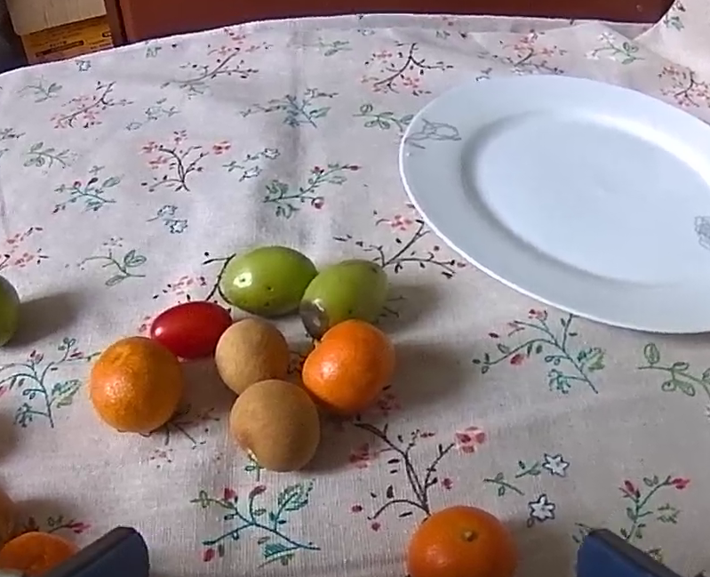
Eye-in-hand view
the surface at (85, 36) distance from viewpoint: 0.572m.
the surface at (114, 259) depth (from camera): 0.292m.
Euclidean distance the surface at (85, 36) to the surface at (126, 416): 0.499m.
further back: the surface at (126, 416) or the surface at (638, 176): The surface at (638, 176).
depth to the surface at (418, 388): 0.234m.
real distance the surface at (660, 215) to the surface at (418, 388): 0.161m.
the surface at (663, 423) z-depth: 0.219m.
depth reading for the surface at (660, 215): 0.300m.
